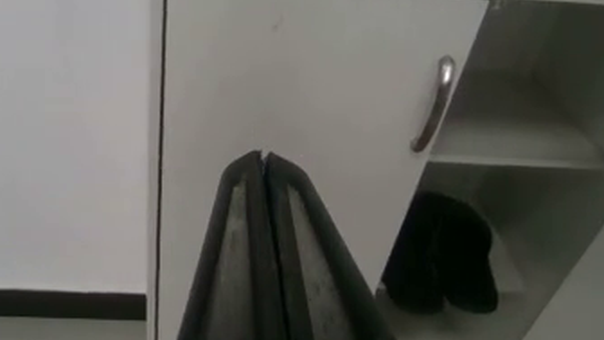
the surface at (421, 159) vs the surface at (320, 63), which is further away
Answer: Between the surface at (421, 159) and the surface at (320, 63), the more distant from the lens is the surface at (421, 159).
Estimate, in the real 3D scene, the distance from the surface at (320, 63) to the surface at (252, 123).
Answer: A string stretched from the surface at (320, 63) to the surface at (252, 123) would measure 7.9 cm.
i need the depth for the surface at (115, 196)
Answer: Seen from the camera, the surface at (115, 196) lies at a depth of 94.0 cm.
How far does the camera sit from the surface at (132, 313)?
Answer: The range from the camera to the surface at (132, 313) is 110.1 cm.
